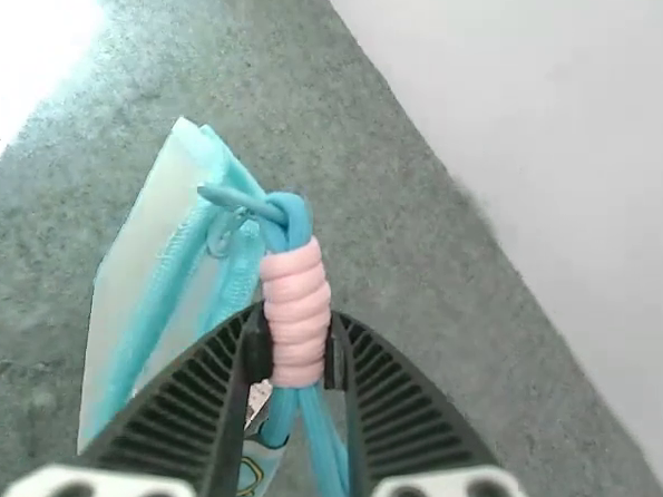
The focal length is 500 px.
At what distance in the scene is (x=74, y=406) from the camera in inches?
12.21

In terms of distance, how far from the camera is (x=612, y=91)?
389mm

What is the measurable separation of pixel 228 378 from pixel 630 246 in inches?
17.26

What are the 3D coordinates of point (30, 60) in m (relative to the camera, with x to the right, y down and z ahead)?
(-0.237, -0.148, 0.395)

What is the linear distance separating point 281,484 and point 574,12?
401mm

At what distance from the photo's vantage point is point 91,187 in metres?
0.369

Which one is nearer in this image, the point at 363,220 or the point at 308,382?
the point at 308,382

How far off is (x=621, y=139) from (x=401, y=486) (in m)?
0.413

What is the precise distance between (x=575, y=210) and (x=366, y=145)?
0.652 feet

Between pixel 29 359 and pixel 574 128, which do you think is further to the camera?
pixel 574 128

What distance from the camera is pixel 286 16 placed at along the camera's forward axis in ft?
1.679

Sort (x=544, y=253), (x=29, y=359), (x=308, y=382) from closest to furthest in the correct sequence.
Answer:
(x=308, y=382), (x=29, y=359), (x=544, y=253)

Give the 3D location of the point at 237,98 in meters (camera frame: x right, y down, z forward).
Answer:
(-0.084, -0.134, 0.449)

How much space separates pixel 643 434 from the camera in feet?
1.645

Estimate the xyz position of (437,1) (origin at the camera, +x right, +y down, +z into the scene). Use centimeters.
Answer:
(9.6, -22.3, 45.3)

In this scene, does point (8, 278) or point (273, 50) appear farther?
point (273, 50)

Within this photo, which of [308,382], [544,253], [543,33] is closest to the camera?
[308,382]

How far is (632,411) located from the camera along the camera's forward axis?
500 millimetres

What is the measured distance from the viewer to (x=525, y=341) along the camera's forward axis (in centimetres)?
45.1

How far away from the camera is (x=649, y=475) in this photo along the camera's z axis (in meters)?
0.462

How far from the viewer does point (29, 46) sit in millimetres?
400

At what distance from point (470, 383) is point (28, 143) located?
1.269 ft
